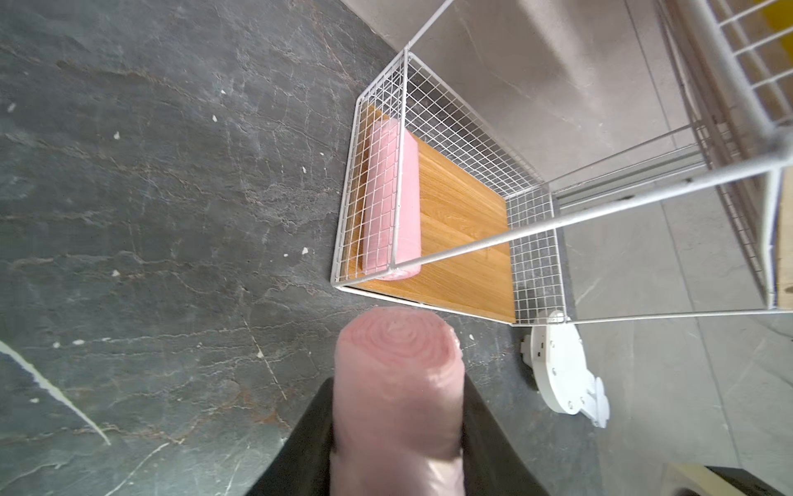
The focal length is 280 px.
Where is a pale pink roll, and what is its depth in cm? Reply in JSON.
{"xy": [400, 370], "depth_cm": 7.1}
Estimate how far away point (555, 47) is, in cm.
40.2
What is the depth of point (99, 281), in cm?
15.1
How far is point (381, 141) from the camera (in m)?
0.258
